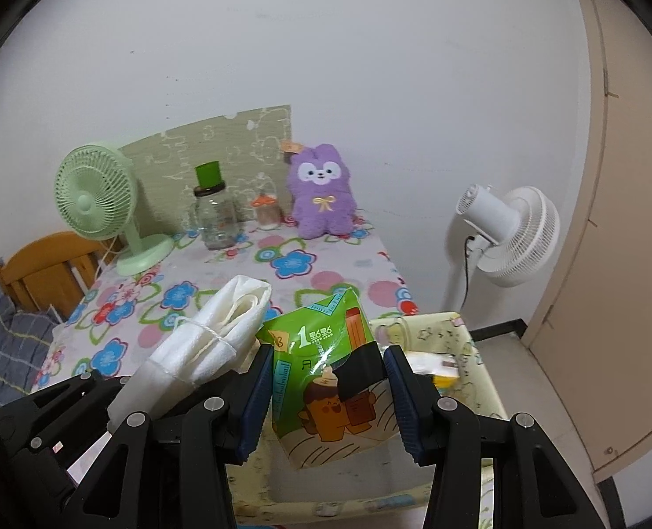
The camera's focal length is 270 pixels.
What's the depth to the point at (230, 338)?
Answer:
0.096 metres
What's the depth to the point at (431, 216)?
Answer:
0.744 metres
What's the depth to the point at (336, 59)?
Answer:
0.495 metres
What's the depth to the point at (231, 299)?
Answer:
0.102 metres
